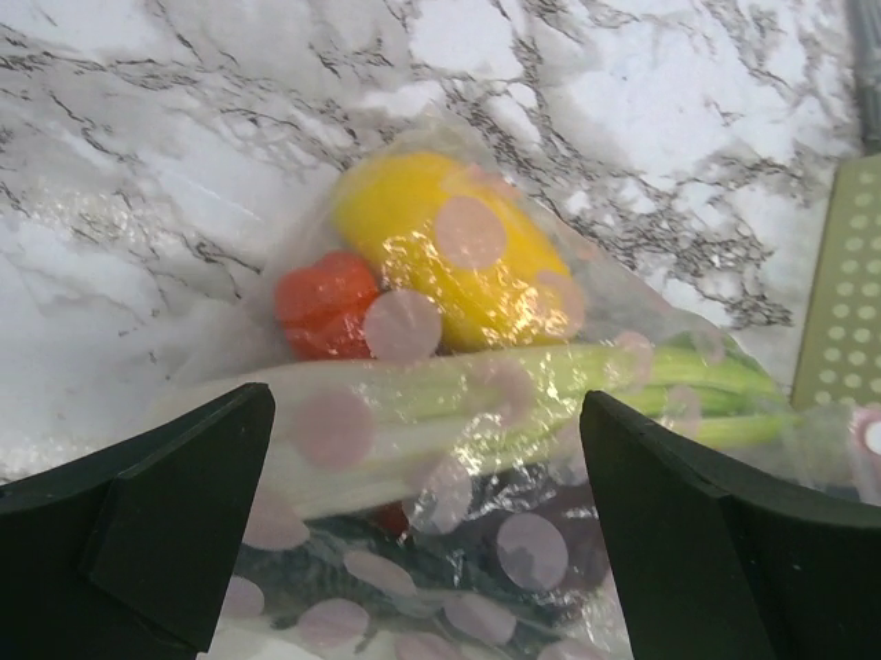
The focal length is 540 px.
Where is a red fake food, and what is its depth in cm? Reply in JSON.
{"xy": [322, 299], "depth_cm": 18.4}
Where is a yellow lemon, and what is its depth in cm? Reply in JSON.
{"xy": [442, 227], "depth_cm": 18.5}
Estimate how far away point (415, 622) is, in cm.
19.7
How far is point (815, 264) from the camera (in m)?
0.375
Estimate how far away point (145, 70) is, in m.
0.200
